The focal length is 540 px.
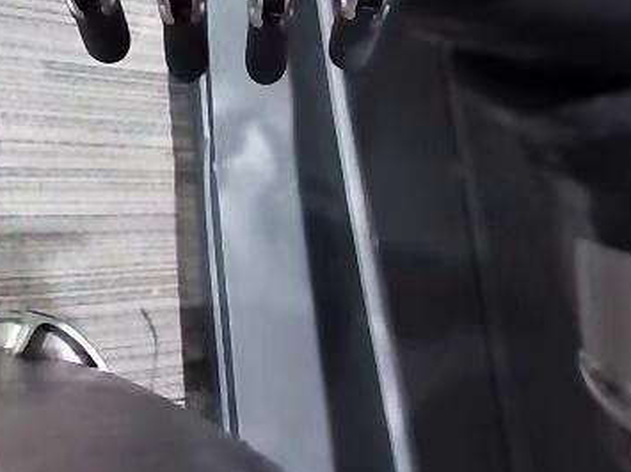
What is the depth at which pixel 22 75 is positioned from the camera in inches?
20.70

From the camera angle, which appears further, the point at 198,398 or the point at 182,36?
the point at 198,398

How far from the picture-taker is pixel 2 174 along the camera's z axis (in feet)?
1.658

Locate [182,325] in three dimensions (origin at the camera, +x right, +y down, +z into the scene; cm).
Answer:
(-14.7, 9.8, 58.4)

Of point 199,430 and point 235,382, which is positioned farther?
point 235,382

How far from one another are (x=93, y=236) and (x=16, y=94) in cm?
16.9

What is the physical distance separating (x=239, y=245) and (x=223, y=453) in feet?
1.291

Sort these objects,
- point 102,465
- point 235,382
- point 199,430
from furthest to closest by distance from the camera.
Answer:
1. point 235,382
2. point 199,430
3. point 102,465

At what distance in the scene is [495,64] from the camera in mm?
79

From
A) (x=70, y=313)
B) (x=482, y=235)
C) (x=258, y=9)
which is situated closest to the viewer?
(x=258, y=9)

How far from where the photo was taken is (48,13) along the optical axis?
0.547 metres

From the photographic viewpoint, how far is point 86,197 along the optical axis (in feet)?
1.789

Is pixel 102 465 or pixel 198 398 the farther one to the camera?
pixel 198 398

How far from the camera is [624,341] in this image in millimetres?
104

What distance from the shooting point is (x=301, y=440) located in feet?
1.635

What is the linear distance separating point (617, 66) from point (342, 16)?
82 mm

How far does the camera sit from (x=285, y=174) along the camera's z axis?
533 millimetres

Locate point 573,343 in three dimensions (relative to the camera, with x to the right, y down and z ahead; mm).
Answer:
(250, 104, 579)

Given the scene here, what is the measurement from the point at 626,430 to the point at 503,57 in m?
0.084

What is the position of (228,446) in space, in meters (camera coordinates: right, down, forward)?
(-0.019, 0.045, 0.117)

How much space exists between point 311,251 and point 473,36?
0.462 meters

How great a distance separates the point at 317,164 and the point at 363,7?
0.422 metres

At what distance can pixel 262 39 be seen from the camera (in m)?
0.156
